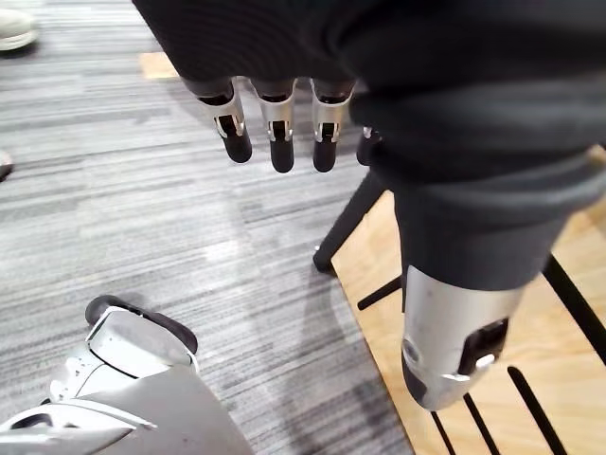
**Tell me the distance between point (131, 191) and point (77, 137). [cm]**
Approximately 21.4 cm.

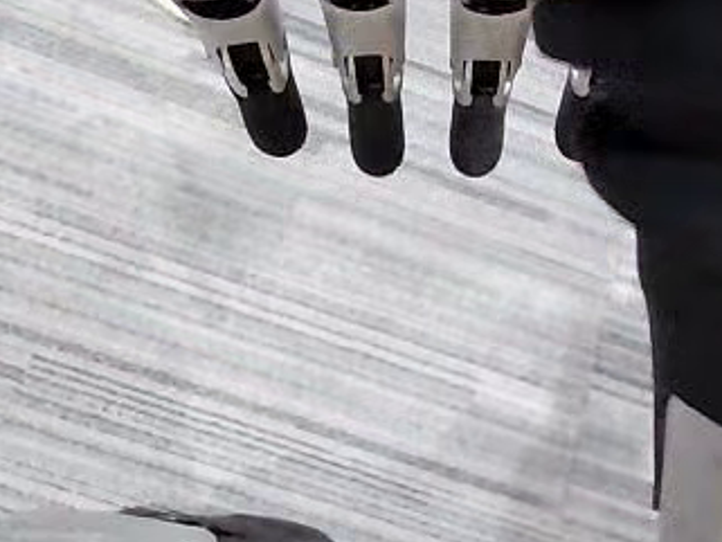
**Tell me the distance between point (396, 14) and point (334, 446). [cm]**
Approximately 48.9 cm.

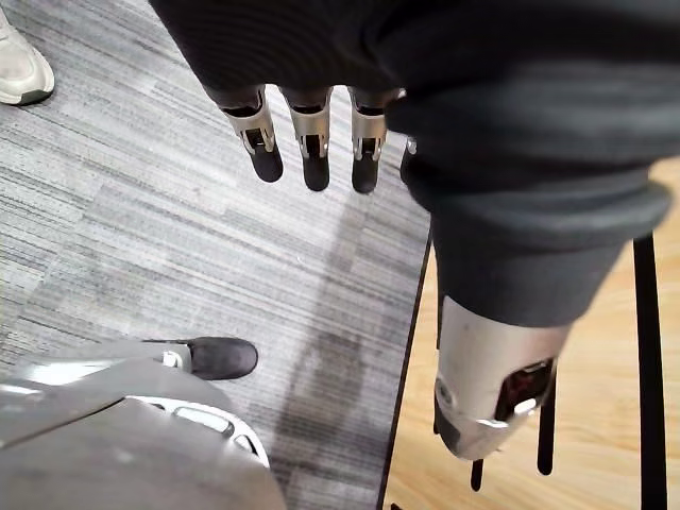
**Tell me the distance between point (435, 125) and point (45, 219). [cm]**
Approximately 68.1 cm.

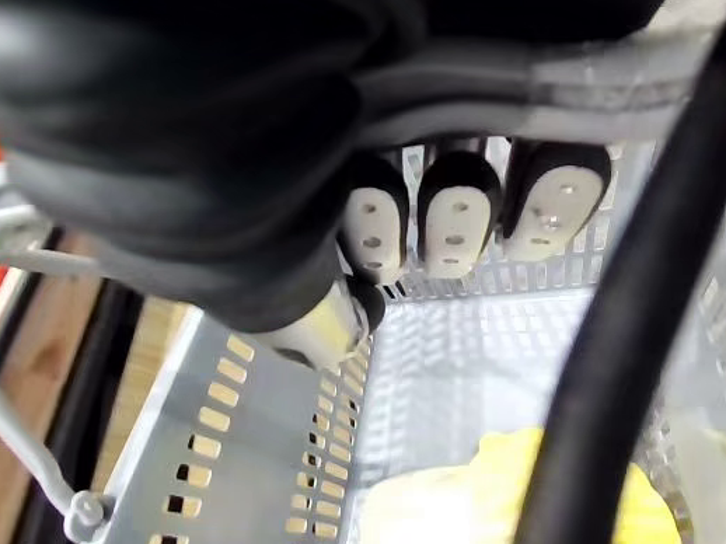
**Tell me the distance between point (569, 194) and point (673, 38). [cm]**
Approximately 2.8 cm.

